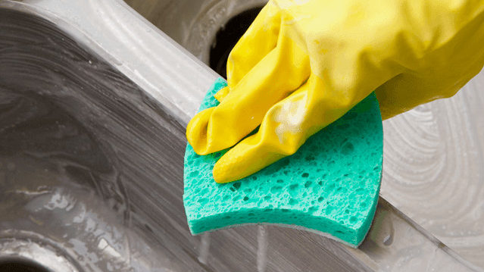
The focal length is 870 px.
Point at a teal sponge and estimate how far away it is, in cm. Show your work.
Pixel: (296, 181)
Endpoints: (184, 202), (381, 166)
Size in the image = √((381 - 184)² + (202 - 166)²) = 200 px
Real size ≈ 9.0 cm
Depth = focal length × real size / size in the image = 870 × 9.0 / 200 = 39.1 cm
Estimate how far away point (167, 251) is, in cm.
53.5
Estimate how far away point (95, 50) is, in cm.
45.8
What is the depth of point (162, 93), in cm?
44.3
